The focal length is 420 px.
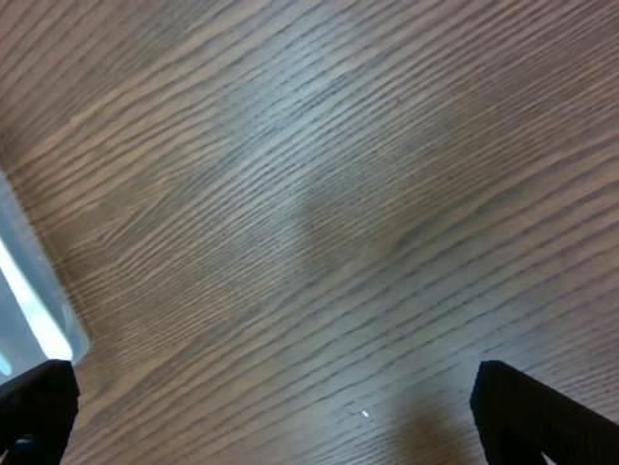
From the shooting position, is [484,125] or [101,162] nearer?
[484,125]

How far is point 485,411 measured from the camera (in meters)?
0.093

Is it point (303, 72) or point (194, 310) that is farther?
point (194, 310)

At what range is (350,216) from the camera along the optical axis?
24.8 cm

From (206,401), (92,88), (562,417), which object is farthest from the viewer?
(206,401)

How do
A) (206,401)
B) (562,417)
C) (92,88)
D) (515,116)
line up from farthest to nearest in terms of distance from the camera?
(206,401), (92,88), (515,116), (562,417)

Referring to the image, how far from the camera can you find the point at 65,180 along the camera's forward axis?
263mm

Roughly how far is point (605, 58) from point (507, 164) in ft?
0.214

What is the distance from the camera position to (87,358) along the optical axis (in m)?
0.288

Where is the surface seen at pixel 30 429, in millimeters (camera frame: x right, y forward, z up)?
(-54, 75, -38)

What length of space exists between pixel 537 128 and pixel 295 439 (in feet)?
0.775

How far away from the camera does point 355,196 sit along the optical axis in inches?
9.66

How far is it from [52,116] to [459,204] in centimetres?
25.8

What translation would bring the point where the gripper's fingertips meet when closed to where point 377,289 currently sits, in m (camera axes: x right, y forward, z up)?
(0.049, 0.160, 0.000)

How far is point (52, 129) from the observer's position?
0.258 m

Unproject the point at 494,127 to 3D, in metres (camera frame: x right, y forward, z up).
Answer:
(0.097, 0.231, 0.056)

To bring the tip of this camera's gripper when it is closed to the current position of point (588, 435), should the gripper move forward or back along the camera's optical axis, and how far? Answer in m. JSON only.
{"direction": "back", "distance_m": 0.029}

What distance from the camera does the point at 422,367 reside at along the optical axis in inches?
10.25

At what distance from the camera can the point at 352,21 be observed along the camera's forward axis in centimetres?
22.8

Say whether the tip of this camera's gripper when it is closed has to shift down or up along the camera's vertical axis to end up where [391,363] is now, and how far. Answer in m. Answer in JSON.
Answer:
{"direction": "down", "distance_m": 0.046}

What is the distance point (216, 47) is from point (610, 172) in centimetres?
22.2

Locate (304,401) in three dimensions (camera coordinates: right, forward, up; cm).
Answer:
(-0.4, 27.3, -11.0)

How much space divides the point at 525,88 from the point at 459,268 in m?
0.100

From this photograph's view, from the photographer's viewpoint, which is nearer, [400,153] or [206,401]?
[400,153]

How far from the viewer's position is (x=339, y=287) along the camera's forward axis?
25.7cm

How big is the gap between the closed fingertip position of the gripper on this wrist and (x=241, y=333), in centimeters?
18.1

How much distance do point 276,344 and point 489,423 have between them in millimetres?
189
